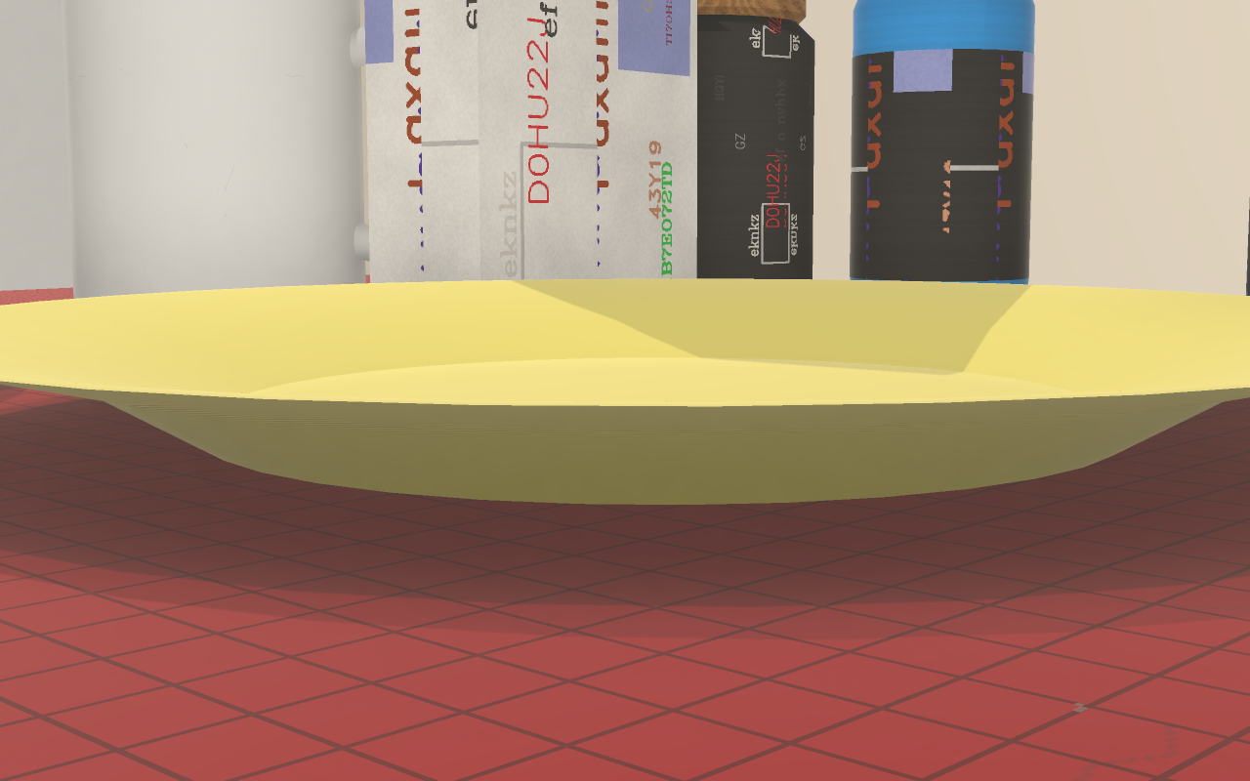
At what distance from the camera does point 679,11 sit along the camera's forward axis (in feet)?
1.41

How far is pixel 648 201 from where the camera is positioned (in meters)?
0.43

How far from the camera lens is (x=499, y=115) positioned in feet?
1.24

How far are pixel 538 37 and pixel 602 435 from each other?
23.8 centimetres

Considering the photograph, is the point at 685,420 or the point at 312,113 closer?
the point at 685,420

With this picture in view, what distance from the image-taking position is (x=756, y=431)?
0.537 ft

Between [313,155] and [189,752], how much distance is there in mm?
351

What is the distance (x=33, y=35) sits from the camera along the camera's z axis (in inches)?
167.64

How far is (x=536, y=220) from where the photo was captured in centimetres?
39.1

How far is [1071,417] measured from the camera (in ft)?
0.56

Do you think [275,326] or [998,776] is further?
[275,326]

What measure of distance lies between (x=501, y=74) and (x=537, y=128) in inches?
0.67

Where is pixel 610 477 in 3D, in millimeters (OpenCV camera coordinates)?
(-2, 10, 181)

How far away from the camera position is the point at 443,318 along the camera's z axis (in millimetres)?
330

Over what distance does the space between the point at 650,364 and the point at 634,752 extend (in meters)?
0.20

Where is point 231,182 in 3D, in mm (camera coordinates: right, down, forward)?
(-101, -54, 428)
